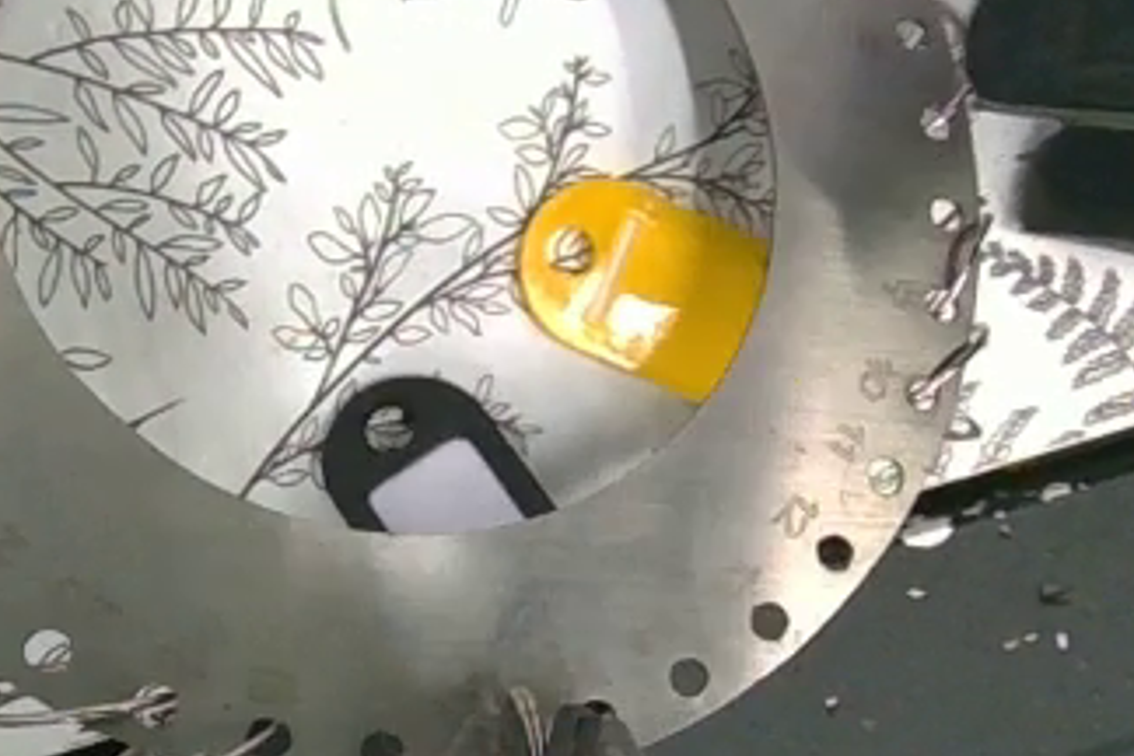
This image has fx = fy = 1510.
To find the yellow key @ [645, 285] in the image after spotting the black key @ [435, 456], should I look left or right?
A. left
B. right

B

Sweeping your eyes across the image from right to left, which do you reach first, the yellow key @ [645, 285] or the black key @ [435, 456]?
A. the black key
B. the yellow key

B

